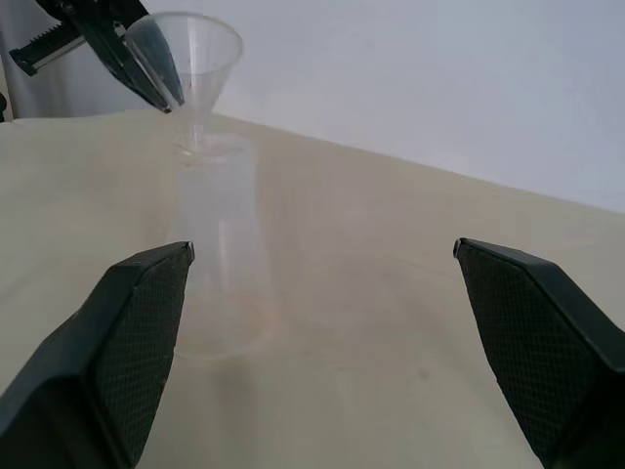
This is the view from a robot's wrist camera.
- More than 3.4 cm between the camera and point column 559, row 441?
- yes
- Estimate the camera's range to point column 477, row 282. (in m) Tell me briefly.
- The camera is separated from point column 477, row 282 by 0.091 m.
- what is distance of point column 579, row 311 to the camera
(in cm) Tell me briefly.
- Seen from the camera, point column 579, row 311 lies at a depth of 6.3 cm.
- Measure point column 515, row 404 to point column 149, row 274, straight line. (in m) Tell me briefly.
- Point column 515, row 404 and point column 149, row 274 are 0.075 m apart.
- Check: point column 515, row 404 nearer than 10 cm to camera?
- yes
